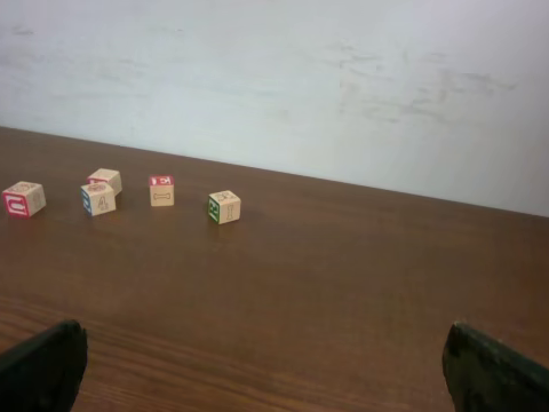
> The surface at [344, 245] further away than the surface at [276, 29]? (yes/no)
No.
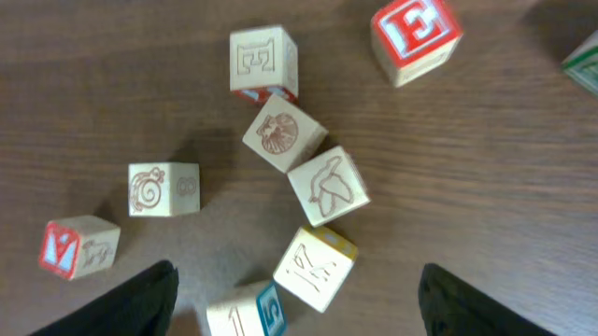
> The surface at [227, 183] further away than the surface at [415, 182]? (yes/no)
Yes.
